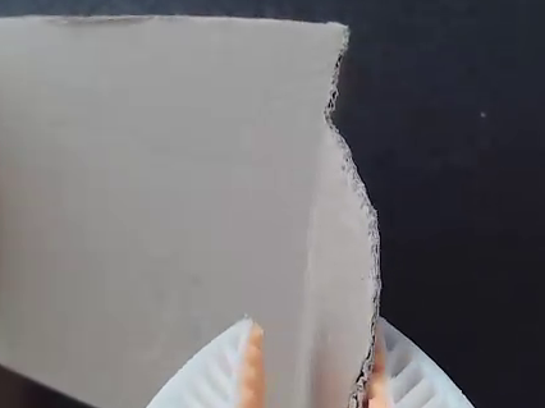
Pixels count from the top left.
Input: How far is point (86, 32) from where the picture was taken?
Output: 8.0 inches.
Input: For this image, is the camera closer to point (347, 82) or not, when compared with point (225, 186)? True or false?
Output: False.
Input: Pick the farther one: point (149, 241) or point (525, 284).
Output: Point (525, 284).
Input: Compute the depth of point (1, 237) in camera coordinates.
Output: 9.0 inches.
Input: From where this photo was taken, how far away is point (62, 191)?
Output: 8.4 inches.
